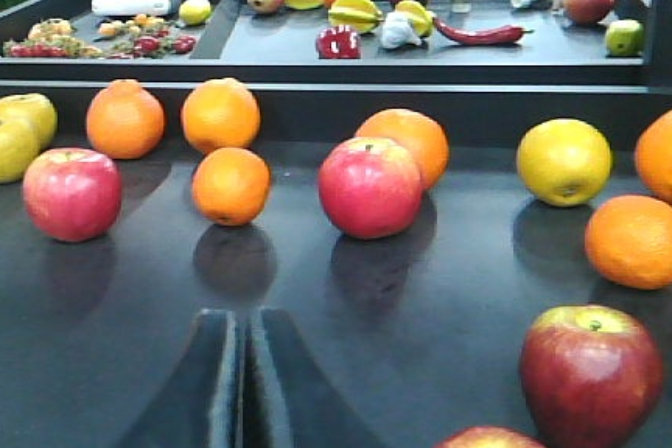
From the camera's view, to catch the red apple before it topples sideways into the lemon, put the support on its right or left side? -> right
From the camera's view, to catch the red apple before it topples sideways into the lemon, put the support on its right or left side? -> right
